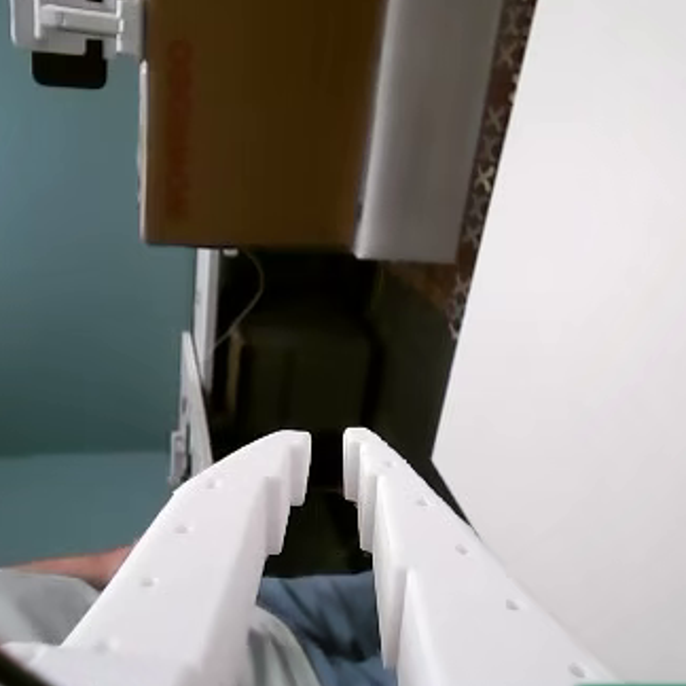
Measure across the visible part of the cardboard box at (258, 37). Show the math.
Real span ~ 25.7 cm
Edges: (146, 34), (381, 41)
Span in the image = sqrt((381 - 146)**2 + (41 - 34)**2) = 235 px
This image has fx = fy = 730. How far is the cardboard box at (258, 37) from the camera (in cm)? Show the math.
Distance from the camera = focal length * real span / span in the image = 730 * 25.7 / 235 = 79.8 cm
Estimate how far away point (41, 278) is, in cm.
311.5
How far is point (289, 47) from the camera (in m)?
0.809
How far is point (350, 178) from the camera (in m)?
0.896
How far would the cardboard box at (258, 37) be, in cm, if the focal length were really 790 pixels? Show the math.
Distance from the camera = focal length * real span / span in the image = 790 * 25.7 / 235 = 86.4 cm
